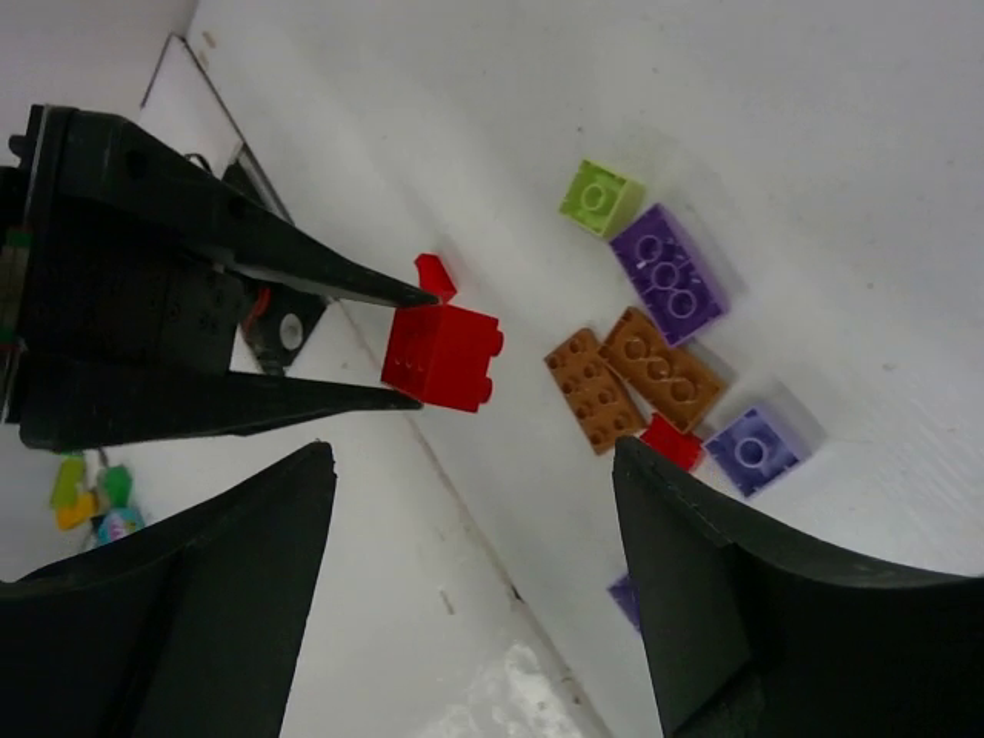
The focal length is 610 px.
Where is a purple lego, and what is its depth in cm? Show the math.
Pixel: (671, 277)
Opposite edges: (637, 221), (701, 328)
Size in pixels = √((701 − 637)² + (328 − 221)²) = 125 px
Actual size ≈ 6.1 cm
Distance from the camera = focal length × actual size ÷ size in pixels = 610 × 6.1 ÷ 125 = 29.8 cm
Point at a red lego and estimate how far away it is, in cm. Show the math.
Pixel: (684, 449)
Opposite edges: (649, 427), (699, 458)
Size in pixels = √((699 − 649)² + (458 − 427)²) = 59 px
Actual size ≈ 2.8 cm
Distance from the camera = focal length × actual size ÷ size in pixels = 610 × 2.8 ÷ 59 = 28.9 cm
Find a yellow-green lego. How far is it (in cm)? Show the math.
Pixel: (603, 200)
Opposite edges: (589, 229), (616, 172)
Size in pixels = √((616 − 589)² + (229 − 172)²) = 63 px
Actual size ≈ 3.1 cm
Distance from the camera = focal length × actual size ÷ size in pixels = 610 × 3.1 ÷ 63 = 30.0 cm
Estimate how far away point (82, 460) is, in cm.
82.7
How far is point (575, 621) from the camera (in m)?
0.349
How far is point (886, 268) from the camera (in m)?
0.248
